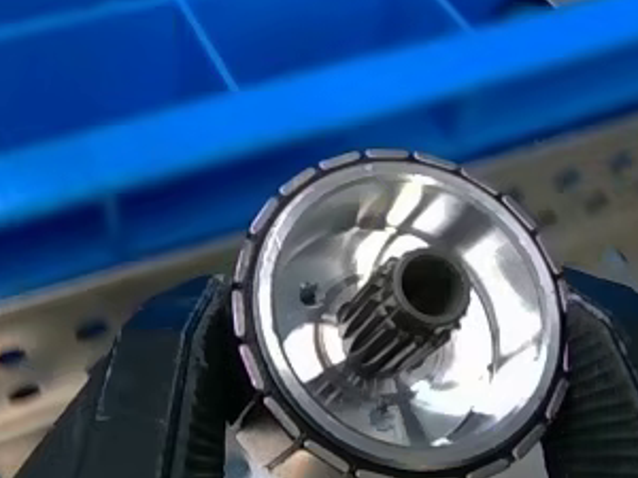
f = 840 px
Operator: What depth would a depth sensor at the camera report for the spot at (447, 124)?
a. 0.082 meters b. 0.158 meters
Robot: b
Operator: depth from camera for the spot at (447, 323)
a. 0.035 meters b. 0.082 meters c. 0.023 meters d. 0.054 meters
Robot: b
Operator: depth from camera for the spot at (430, 321)
a. 0.146 meters b. 0.082 meters c. 0.261 meters
Robot: b
Operator: Which would the camera see as farther away: the spot at (430, 294) or the spot at (549, 213)?
a. the spot at (549, 213) b. the spot at (430, 294)
Robot: a
